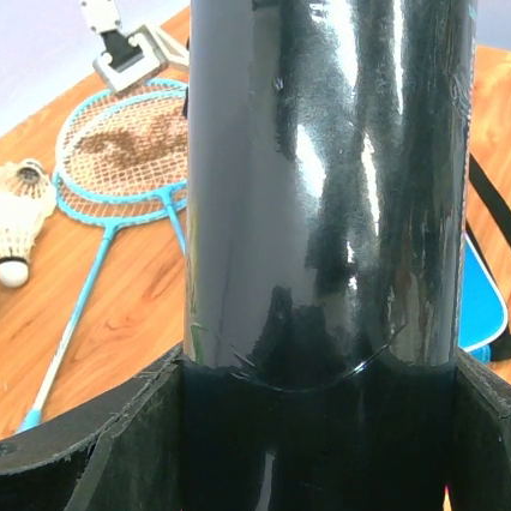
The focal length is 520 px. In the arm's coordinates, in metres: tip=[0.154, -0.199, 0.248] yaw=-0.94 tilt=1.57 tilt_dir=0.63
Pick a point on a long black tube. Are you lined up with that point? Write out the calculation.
Long black tube: at (334, 78)
Spot straight below the gripper: (318, 353)
Offset right in the image ≈ 0.010 m
Offset up in the image ≈ 0.007 m
Image right, in the arm's axes = (cos(yaw), sin(yaw)) = (cos(-0.94), sin(-0.94)) = (0.590, -0.808)
Image up, in the arm's axes = (-sin(yaw), cos(yaw)) = (0.808, 0.590)
Move = offset right · image right + offset up · image up = 0.010 · (0.590, -0.808) + 0.007 · (0.808, 0.590) = (0.012, -0.004) m
Goal = tip + move = (0.154, -0.199) + (0.012, -0.004) = (0.166, -0.203) m
Length of the move = √(0.012² + (-0.004)²) = 0.013 m
Lined up (within 0.02 m)? 0.013 < 0.02, so yes
